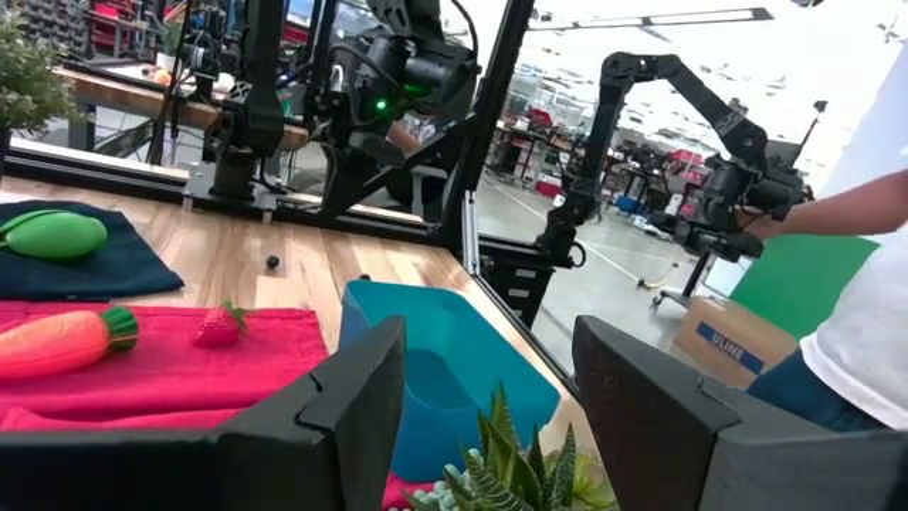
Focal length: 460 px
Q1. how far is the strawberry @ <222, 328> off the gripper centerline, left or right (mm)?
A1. From here, 210 millimetres to the left.

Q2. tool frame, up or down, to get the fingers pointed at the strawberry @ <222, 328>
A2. It's down in the gripper's frame.

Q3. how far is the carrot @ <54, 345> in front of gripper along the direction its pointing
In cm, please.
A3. 16.5 centimetres forward.

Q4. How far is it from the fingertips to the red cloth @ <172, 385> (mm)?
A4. About 310 millimetres straight-line.

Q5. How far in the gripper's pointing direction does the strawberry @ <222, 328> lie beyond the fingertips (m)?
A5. Around 0.248 metres to go.

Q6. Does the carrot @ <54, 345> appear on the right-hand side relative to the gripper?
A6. no

